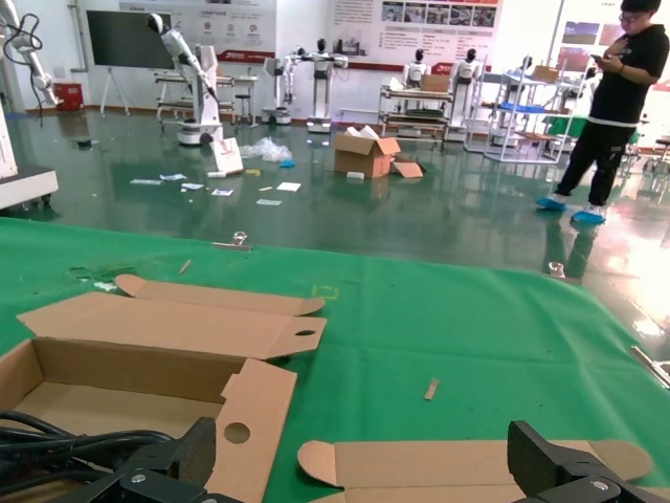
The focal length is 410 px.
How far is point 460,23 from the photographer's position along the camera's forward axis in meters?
5.11

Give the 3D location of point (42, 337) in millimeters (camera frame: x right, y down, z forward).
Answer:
(-292, 83, 402)

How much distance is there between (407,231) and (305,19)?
12.332 feet

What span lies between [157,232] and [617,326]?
2625 mm

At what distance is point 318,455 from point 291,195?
3235 mm

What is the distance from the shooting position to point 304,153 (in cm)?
473.4

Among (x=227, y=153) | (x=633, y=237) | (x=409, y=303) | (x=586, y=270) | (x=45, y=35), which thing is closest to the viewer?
(x=409, y=303)

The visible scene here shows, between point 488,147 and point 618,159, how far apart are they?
7.894ft

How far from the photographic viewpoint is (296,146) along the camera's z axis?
496.6 centimetres

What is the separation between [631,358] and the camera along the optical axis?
20.40 inches

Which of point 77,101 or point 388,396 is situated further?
point 77,101

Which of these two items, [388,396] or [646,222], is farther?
[646,222]

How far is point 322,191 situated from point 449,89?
2.62 meters

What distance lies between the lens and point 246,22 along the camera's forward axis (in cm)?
524.0

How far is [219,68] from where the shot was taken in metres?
5.47

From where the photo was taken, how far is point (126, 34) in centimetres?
521.5

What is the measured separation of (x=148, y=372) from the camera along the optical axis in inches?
15.89

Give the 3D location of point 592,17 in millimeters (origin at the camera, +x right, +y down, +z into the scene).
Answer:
(2955, -2747, 4703)

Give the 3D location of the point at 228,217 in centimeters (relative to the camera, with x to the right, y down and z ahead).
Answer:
(-78.7, -26.7, 297.9)

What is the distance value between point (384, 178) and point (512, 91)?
202.8cm

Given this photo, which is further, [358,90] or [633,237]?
[358,90]

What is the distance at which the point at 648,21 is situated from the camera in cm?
253.9

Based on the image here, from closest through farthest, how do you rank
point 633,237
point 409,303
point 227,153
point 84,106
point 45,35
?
point 409,303 < point 633,237 < point 227,153 < point 45,35 < point 84,106
